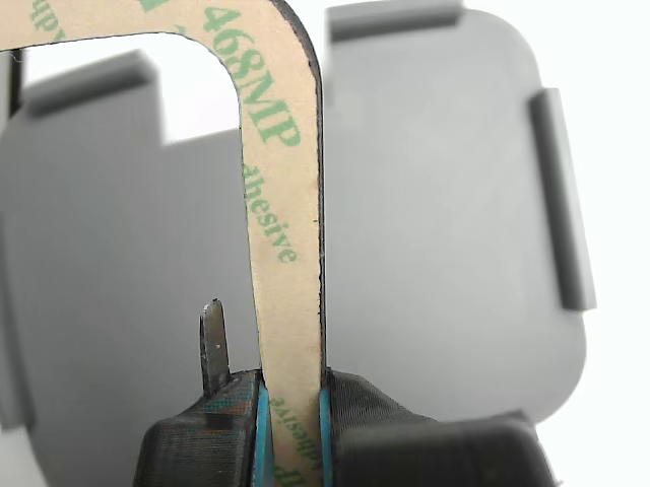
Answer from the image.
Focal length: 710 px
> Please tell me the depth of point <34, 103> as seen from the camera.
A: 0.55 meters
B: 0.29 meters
B
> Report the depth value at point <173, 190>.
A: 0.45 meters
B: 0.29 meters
B
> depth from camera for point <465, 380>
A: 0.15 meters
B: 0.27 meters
B
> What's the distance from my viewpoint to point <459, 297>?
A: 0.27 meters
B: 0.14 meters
A
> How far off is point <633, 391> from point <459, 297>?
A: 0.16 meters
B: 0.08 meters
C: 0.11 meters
C
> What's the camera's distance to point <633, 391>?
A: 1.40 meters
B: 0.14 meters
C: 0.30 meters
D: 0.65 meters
C
